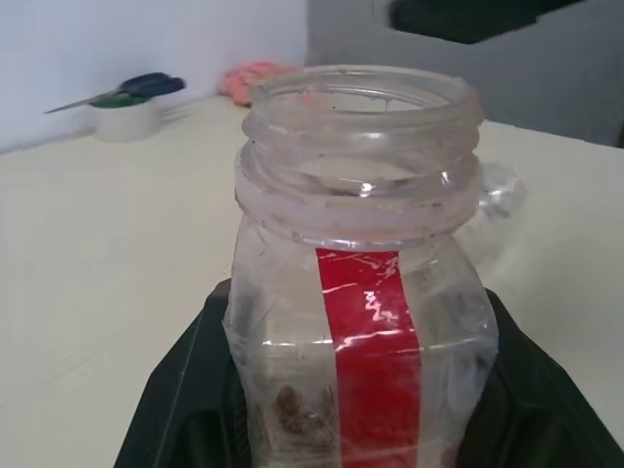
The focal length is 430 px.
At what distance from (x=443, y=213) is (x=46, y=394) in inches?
10.04

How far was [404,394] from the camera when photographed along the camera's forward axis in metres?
0.06

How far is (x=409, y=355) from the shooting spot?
0.192 feet

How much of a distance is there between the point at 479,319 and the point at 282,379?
0.03 m

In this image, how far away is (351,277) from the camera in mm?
65

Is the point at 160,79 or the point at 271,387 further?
the point at 160,79

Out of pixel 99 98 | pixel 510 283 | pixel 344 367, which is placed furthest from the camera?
pixel 99 98

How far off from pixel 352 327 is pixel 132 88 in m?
0.64

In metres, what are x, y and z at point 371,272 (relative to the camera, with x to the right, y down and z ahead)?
(0.009, 0.006, 0.065)

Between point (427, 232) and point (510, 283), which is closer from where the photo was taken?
point (427, 232)

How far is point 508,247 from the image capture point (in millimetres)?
354

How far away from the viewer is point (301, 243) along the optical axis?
0.07 m

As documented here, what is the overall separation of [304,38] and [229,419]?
0.94 metres

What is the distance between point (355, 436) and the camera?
0.06 m

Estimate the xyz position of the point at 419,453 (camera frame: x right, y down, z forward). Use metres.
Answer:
(0.016, 0.033, 0.064)

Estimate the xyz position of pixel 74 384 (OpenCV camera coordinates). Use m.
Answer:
(-0.136, 0.086, 0.242)

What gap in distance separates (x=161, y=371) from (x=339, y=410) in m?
0.03

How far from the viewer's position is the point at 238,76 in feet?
2.42

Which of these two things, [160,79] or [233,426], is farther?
[160,79]

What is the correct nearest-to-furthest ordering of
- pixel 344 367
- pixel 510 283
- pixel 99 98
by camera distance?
pixel 344 367 < pixel 510 283 < pixel 99 98

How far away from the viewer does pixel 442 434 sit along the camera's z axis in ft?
0.21

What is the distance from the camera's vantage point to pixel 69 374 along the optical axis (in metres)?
0.25
